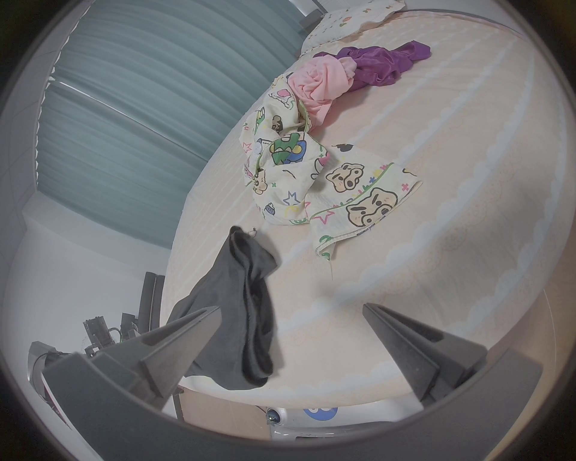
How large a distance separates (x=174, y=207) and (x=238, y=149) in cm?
169.3

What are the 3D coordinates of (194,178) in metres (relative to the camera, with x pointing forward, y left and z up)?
(1.539, 1.050, 0.590)

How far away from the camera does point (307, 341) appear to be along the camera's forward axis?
13.6cm

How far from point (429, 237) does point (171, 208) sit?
7.547 feet

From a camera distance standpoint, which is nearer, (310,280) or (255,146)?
(310,280)

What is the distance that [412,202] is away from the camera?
0.382 feet

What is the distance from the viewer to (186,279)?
46.7cm

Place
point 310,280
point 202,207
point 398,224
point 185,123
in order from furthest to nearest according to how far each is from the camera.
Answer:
point 185,123
point 202,207
point 310,280
point 398,224

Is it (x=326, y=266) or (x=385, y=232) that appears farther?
(x=326, y=266)

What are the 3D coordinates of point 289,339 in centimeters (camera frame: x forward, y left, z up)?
(15.1, -0.2, -11.9)

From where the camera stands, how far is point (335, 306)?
5.26 inches

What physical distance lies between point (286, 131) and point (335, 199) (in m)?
0.135

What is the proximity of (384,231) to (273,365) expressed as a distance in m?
0.190

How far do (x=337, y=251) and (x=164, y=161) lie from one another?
1.910m

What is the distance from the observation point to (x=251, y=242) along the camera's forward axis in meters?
0.222

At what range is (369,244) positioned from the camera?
0.134 meters

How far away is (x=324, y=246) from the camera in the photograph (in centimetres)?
14.0

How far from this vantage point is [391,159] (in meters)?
0.143

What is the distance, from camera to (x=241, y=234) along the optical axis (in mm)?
234

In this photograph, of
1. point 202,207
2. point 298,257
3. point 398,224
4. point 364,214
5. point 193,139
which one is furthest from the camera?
point 193,139

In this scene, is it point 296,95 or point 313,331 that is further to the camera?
point 296,95

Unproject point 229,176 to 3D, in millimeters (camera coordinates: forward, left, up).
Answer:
(507, 201, 189)

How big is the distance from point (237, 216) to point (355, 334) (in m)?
0.312
